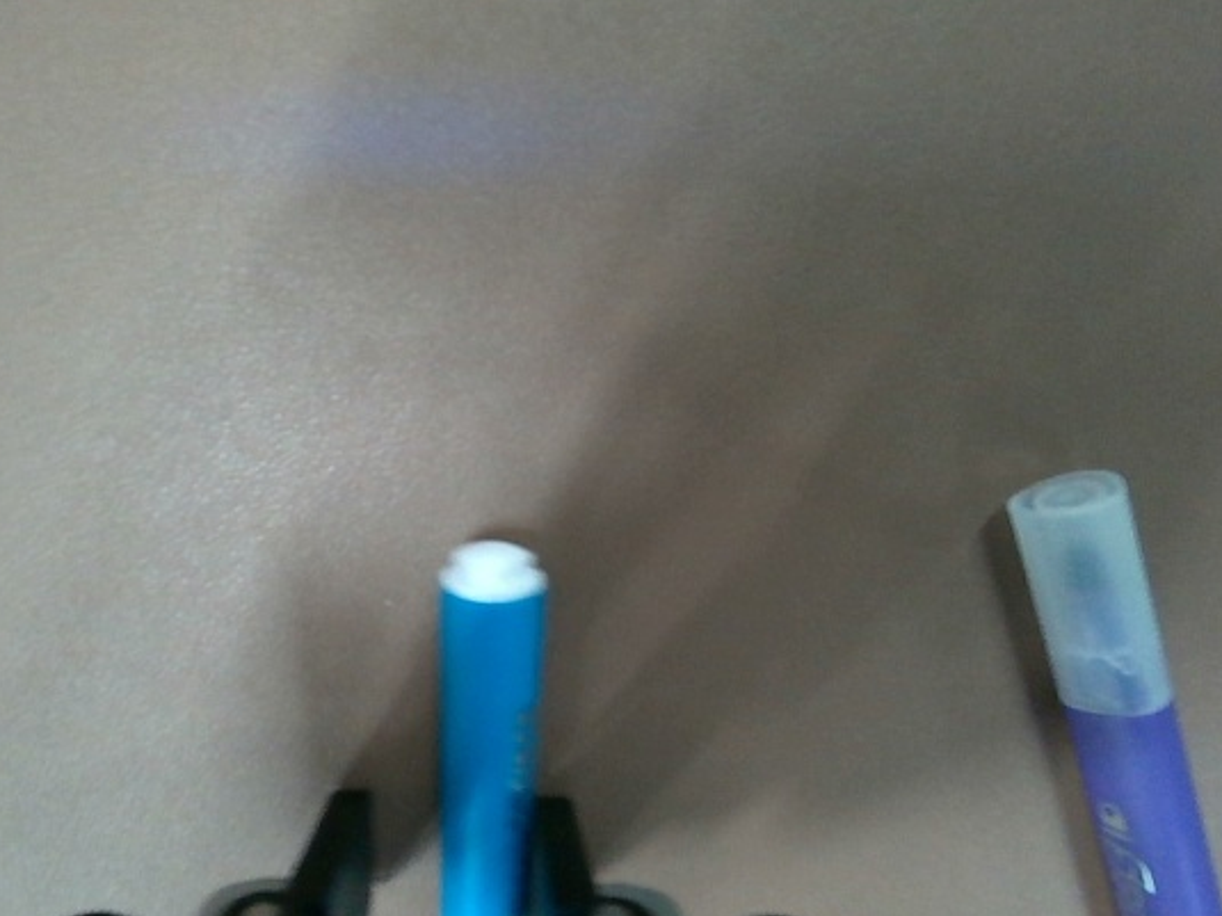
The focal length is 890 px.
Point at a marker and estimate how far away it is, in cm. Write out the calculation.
Pixel: (487, 752)
Opposite edges: (441, 806), (533, 806)
Apparent size = 533 − 441 = 92 px
Physical size ≈ 1.5 cm
Distance from the camera = focal length × physical size ÷ apparent size = 890 × 1.5 ÷ 92 = 14.5 cm
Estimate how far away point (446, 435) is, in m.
0.138
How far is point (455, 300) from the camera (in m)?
0.133
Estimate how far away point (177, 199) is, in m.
0.131
